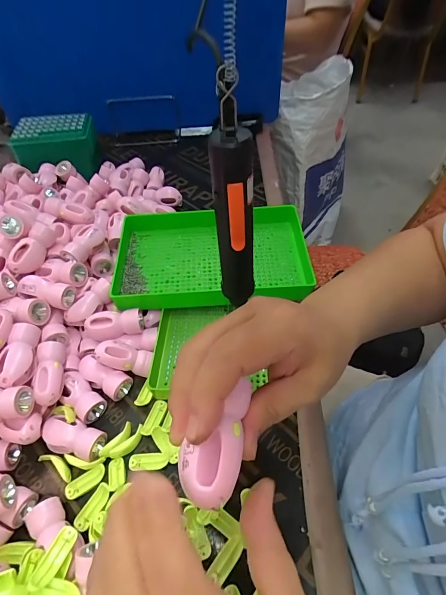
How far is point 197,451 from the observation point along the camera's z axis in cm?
17.2

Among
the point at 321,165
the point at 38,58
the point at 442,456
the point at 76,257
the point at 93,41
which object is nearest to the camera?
the point at 442,456

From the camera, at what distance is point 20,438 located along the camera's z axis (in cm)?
32.4

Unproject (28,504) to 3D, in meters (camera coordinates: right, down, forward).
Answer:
(-0.180, 0.192, 0.313)

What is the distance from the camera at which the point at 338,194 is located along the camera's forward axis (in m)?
1.216

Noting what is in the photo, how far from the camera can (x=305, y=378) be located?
20.2 centimetres

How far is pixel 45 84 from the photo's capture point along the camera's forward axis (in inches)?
30.89

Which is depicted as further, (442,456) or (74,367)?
(74,367)

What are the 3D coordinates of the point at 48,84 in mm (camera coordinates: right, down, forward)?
(-406, -494, 782)

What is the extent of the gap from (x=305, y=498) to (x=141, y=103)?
77.4cm

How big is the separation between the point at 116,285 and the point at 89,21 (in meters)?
0.509

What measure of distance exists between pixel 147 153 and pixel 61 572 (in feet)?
2.315

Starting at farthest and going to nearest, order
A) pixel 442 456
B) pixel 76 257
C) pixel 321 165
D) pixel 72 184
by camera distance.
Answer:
1. pixel 321 165
2. pixel 72 184
3. pixel 76 257
4. pixel 442 456

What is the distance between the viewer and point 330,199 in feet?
3.898

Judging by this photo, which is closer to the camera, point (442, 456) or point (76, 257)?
point (442, 456)

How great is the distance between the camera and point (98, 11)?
0.556 metres

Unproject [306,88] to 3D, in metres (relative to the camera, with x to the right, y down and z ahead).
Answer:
(0.317, -0.795, 1.281)

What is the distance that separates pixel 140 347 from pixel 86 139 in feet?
1.294

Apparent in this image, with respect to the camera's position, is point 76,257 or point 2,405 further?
point 76,257

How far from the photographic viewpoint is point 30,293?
1.283 feet

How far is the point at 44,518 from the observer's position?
0.299 meters

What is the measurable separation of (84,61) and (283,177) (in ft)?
1.910

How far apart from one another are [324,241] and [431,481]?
3.731ft
